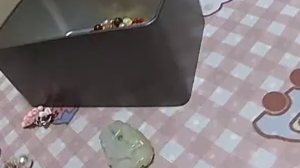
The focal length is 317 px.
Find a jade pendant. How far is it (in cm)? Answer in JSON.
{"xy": [127, 152], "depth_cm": 19.0}
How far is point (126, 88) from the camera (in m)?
0.202
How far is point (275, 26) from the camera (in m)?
0.227
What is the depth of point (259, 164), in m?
0.163
